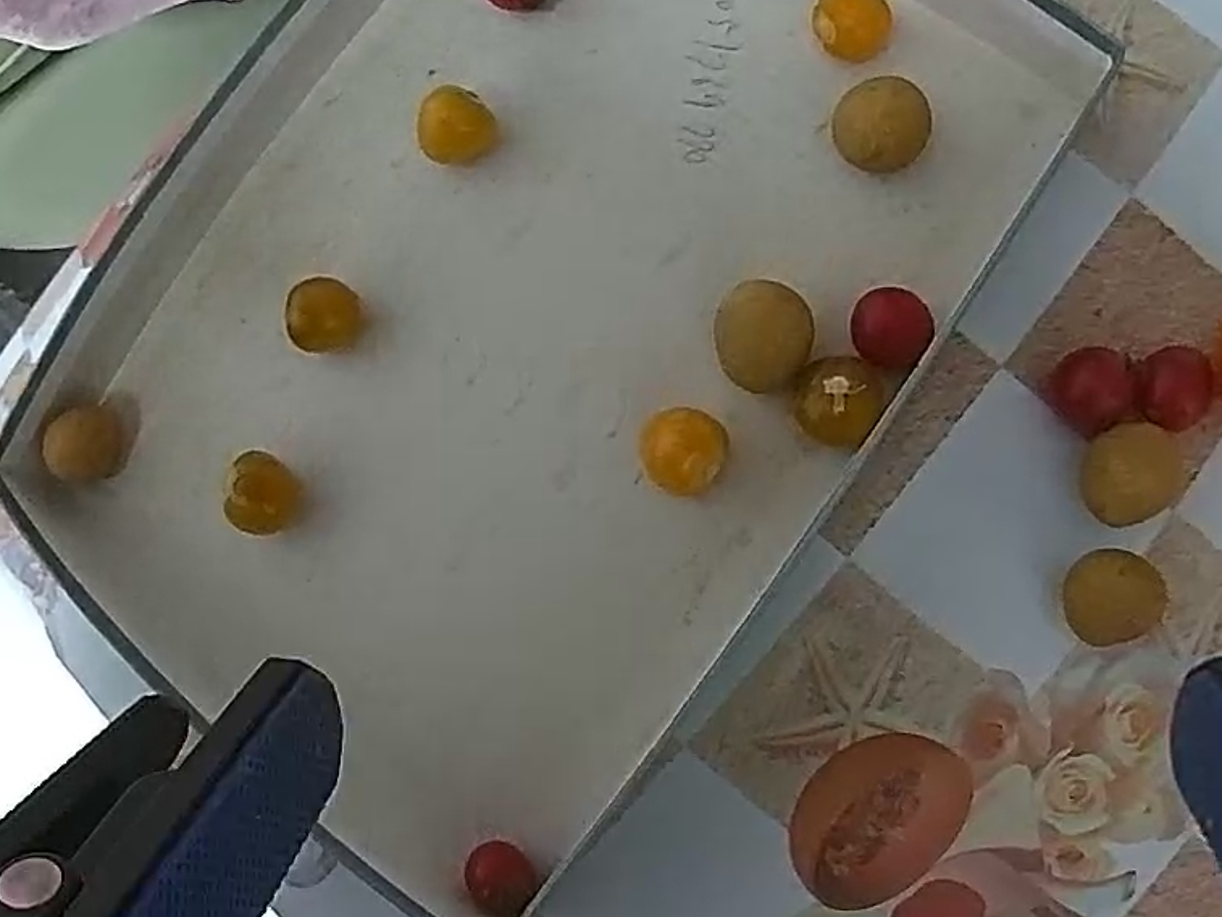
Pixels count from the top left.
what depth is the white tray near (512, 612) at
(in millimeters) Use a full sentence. In camera coordinates, the white tray near (512, 612) has a depth of 255 millimetres.
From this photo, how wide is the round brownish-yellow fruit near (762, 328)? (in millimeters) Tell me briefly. The round brownish-yellow fruit near (762, 328) is roughly 25 millimetres across.
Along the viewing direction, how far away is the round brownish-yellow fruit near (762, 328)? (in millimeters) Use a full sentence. The picture puts the round brownish-yellow fruit near (762, 328) at a depth of 244 millimetres.
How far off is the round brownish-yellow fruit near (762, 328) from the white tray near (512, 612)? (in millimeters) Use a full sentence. The white tray near (512, 612) and the round brownish-yellow fruit near (762, 328) sit about 100 millimetres from each other.
